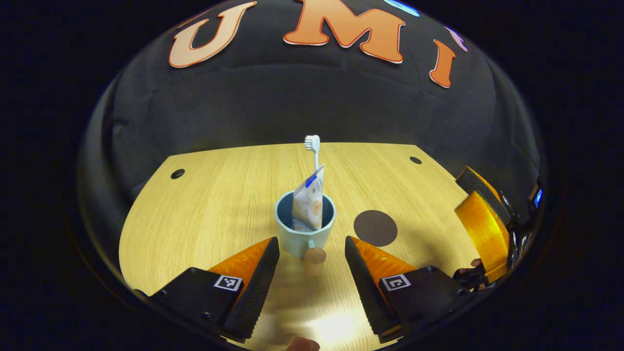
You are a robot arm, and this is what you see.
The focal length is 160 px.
I'm trying to tell which is farther from the camera, the light wood-grain table located at column 209, row 204 or the pale blue ceramic cup located at column 303, row 241. Tell me briefly.
It's the light wood-grain table.

I'd like the distance from the camera to the dark brown round coaster located at column 375, row 227. Tell me briefly.
Close to 10.7 inches.

Which is nearest the camera out of the spot at column 342, row 191 and the spot at column 257, row 130? Tell me briefly.
The nearer one is the spot at column 342, row 191.

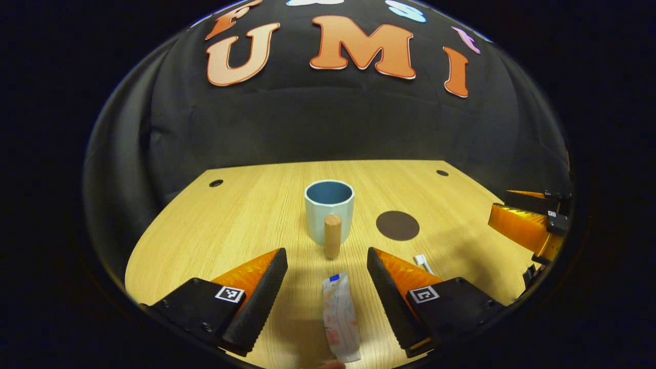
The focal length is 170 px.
I'm trying to tell which is farther from the camera, the round dark coaster located at column 397, row 225 or the pale blue cup located at column 329, row 209. Tell me briefly.
It's the round dark coaster.

I'd like the distance from the camera to the wooden desktop located at column 246, row 214. Tell me briefly.
Close to 13.4 inches.

Which is nearest the camera out of the spot at column 345, row 254 and the spot at column 252, row 283? Tell me briefly.
The nearer one is the spot at column 252, row 283.

